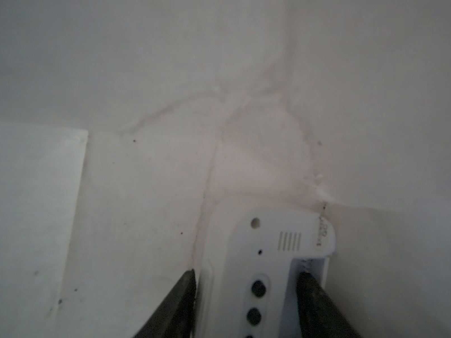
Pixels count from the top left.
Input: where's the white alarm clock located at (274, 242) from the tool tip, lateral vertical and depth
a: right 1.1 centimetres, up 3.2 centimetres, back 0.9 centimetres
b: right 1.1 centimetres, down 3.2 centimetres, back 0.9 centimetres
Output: a
